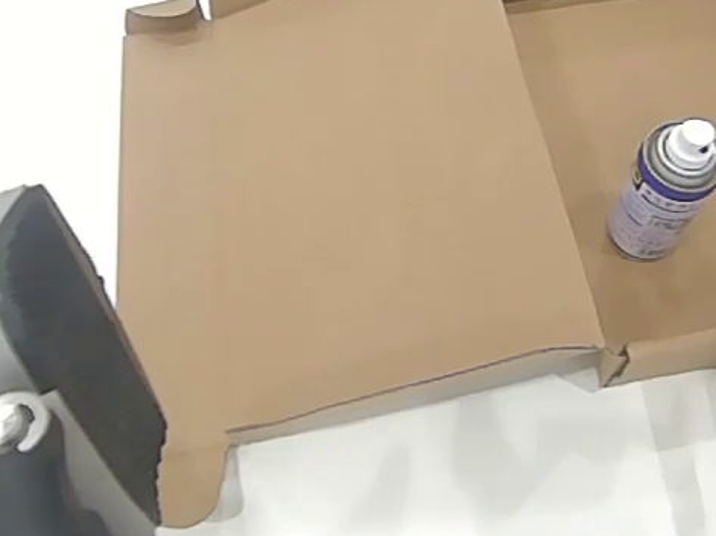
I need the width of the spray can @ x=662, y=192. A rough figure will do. approx. 4 centimetres
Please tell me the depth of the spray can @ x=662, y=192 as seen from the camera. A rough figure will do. approx. 38 centimetres
